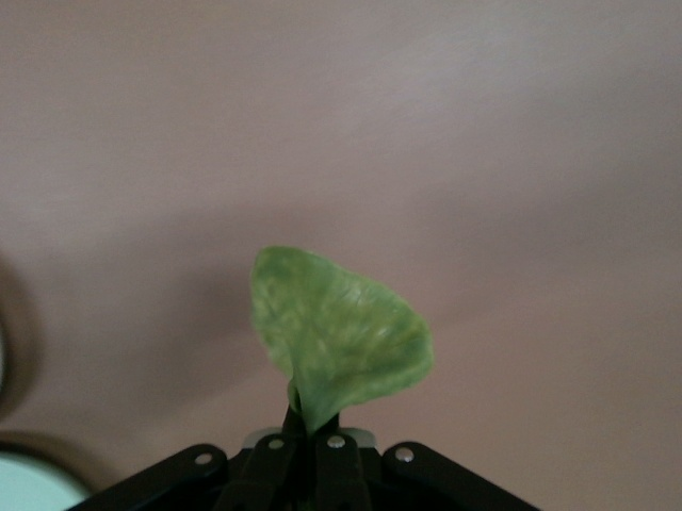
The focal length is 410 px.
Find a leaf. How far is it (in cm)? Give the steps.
Pixel: (348, 341)
Edges: (269, 350), (391, 291)
Size in pixels = √((391 − 269)² + (350 − 291)²) = 136 px
True size ≈ 4.8 cm
Distance = focal length × true size / size in pixels = 410 × 4.8 / 136 = 14.5 cm
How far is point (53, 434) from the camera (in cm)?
34.2
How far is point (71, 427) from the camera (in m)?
0.342
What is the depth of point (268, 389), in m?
0.346
